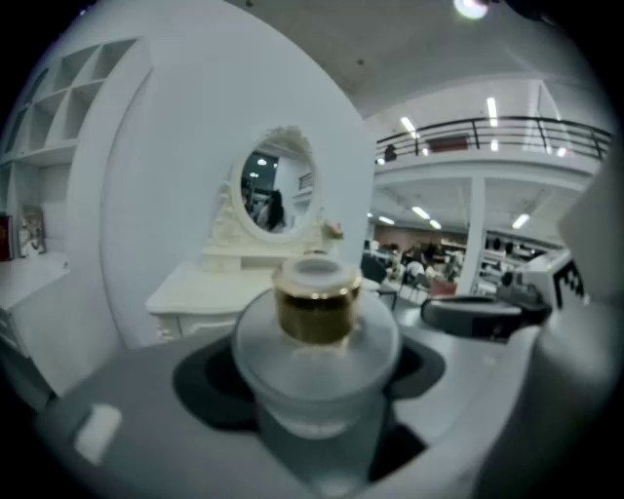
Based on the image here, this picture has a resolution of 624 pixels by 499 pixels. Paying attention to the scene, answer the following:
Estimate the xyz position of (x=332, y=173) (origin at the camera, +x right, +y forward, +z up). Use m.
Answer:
(0.145, 0.998, 0.554)

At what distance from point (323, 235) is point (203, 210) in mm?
721

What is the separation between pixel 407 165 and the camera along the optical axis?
8.218 feet

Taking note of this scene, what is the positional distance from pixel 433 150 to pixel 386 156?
116.4 cm

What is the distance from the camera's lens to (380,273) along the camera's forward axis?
1514 mm

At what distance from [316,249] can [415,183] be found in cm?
310.6

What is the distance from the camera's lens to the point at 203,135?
0.533 metres

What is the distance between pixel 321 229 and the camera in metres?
0.963

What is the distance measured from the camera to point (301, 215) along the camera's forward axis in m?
0.922

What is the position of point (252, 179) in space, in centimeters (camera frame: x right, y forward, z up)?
(-32.8, 71.6, 37.8)

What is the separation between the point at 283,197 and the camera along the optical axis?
838mm

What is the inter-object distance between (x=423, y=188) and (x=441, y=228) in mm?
3454

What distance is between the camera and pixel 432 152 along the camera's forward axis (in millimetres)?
2346

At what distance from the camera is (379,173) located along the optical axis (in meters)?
3.182

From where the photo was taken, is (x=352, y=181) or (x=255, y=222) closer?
(x=255, y=222)

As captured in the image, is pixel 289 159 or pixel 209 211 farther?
pixel 289 159

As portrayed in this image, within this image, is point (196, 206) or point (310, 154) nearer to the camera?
point (196, 206)

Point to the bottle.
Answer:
(313, 343)
